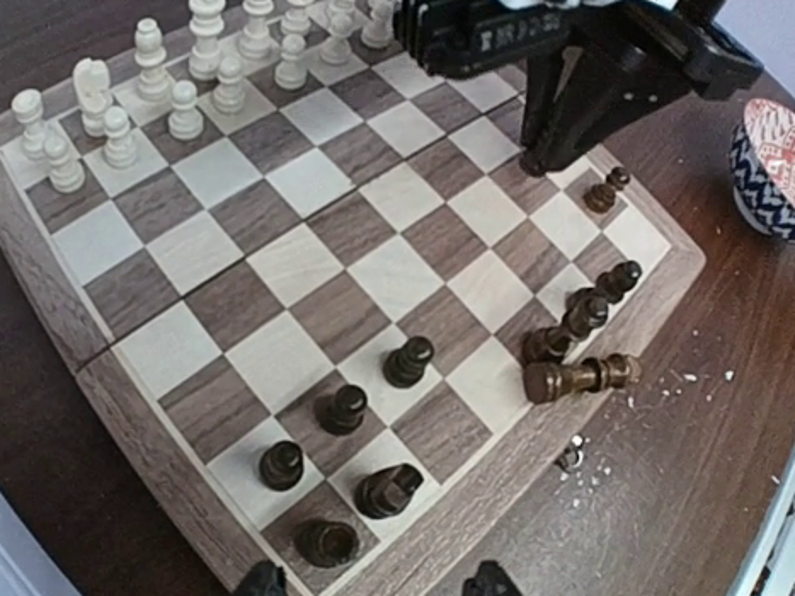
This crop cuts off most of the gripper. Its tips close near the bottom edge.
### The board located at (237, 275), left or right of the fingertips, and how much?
Left 5.6 cm

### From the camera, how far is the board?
22.4 cm

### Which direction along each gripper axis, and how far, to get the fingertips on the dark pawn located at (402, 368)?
Right 0.9 cm, down 2.5 cm, forward 11.5 cm

